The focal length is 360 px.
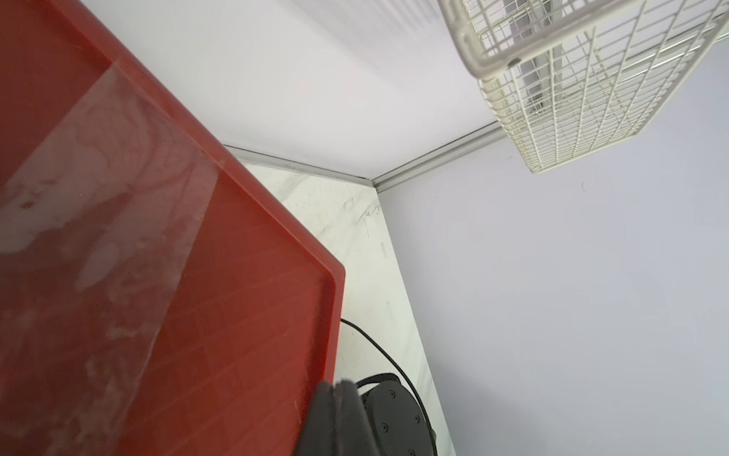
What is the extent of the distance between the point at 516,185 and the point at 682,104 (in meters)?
0.289

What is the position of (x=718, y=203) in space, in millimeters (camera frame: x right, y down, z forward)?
(577, -41, 640)

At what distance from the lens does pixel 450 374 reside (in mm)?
847

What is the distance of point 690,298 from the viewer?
66.2cm

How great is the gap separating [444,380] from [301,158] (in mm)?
565

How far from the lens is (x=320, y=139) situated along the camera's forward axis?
0.563m

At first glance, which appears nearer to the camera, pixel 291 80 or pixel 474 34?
pixel 474 34

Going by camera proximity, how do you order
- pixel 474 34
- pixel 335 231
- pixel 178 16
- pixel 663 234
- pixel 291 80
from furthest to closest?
pixel 663 234
pixel 335 231
pixel 291 80
pixel 178 16
pixel 474 34

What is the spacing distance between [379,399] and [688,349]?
0.656 meters

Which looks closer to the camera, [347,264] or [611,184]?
[347,264]

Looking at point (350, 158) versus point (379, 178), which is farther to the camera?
point (379, 178)

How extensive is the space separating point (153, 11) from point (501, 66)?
0.264 metres

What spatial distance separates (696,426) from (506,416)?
0.294 m

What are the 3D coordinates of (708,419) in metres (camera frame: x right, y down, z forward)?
(0.555, 0.286, 0.662)

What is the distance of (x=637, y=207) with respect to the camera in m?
0.688

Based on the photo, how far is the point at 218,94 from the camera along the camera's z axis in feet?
1.209

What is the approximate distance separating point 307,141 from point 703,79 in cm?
67.4

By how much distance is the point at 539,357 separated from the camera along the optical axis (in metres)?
0.769

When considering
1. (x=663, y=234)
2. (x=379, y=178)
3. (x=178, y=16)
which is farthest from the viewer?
(x=379, y=178)

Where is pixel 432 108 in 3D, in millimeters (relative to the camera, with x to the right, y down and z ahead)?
(109, -187, 598)

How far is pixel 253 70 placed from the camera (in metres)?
0.353

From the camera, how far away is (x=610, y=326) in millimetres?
714

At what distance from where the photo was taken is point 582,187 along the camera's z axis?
72.4 cm
